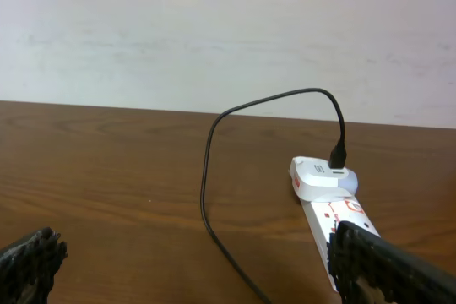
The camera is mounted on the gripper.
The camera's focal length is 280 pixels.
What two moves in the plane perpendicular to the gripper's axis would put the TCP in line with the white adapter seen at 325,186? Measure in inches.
Right: 6.4 inches, down: 4.1 inches.
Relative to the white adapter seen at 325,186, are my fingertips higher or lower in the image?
Lower.
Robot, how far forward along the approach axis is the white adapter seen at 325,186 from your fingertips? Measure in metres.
0.210 metres.
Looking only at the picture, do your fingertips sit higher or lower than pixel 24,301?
Higher.
